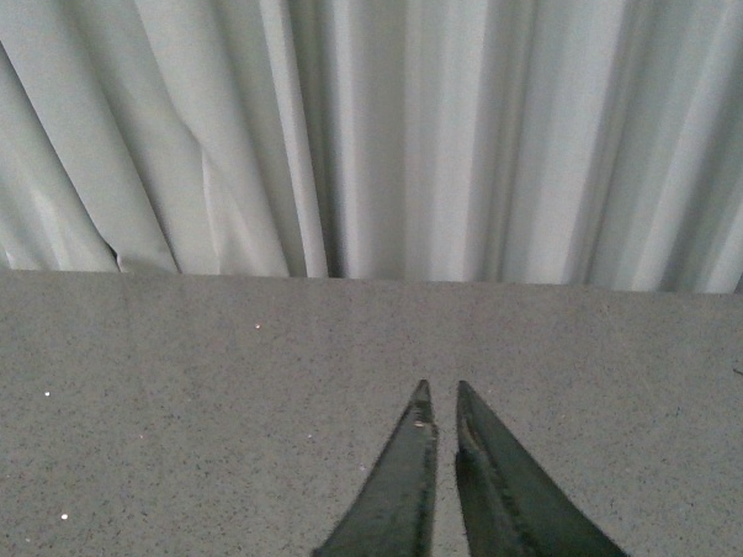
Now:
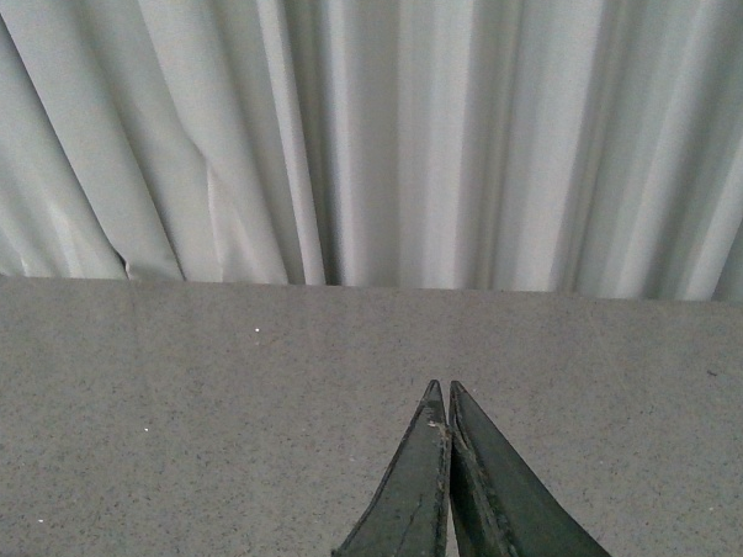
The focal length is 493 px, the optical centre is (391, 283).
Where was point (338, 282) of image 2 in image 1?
[341, 275]
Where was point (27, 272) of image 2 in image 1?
[13, 265]
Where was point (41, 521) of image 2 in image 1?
[28, 541]
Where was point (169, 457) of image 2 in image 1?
[166, 467]
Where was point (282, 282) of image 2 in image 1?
[283, 275]
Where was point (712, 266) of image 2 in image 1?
[735, 258]
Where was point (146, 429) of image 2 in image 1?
[141, 436]
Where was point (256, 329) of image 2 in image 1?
[257, 326]
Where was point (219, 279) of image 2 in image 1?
[217, 271]
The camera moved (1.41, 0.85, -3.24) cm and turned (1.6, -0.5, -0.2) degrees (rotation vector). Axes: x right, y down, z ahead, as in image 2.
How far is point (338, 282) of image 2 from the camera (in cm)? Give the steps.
In image 1: (341, 275)
Lens distortion: small
With the camera's turn undone = (341, 275) rotated by (-1.6, 0.5, 0.2) degrees = (345, 289)
Disparity in x = 345 - 338 = 7 px, too small to triangulate
Depth ≈ 74.3 cm
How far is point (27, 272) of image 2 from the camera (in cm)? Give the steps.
In image 1: (13, 265)
Lens distortion: small
With the camera's turn undone = (13, 265) rotated by (-1.6, 0.5, 0.2) degrees = (20, 278)
Disparity in x = 20 - 27 = -7 px, too small to triangulate
Depth ≈ 74.4 cm
